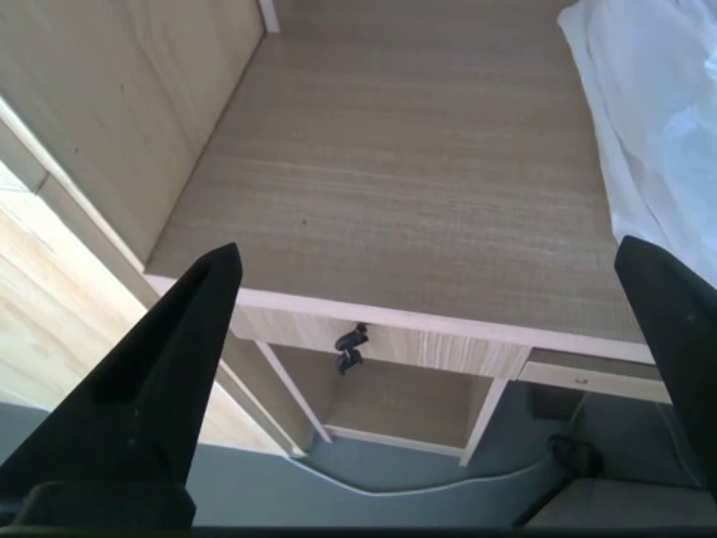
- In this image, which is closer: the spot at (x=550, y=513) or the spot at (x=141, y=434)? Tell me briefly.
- The spot at (x=141, y=434) is closer to the camera.
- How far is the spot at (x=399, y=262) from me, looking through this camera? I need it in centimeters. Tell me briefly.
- Around 38.3 centimeters.
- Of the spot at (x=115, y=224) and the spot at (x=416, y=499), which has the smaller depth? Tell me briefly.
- The closer one is the spot at (x=115, y=224).
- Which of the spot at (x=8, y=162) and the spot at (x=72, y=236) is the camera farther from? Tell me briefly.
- The spot at (x=72, y=236), it's more distant.
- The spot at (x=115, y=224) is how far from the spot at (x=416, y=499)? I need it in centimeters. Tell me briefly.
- Roughly 80.8 centimeters.
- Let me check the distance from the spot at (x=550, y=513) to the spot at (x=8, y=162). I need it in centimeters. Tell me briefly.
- It comes to 98.5 centimeters.
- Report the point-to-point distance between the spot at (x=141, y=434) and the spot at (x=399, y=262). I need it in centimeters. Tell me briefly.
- ~31.3 centimeters
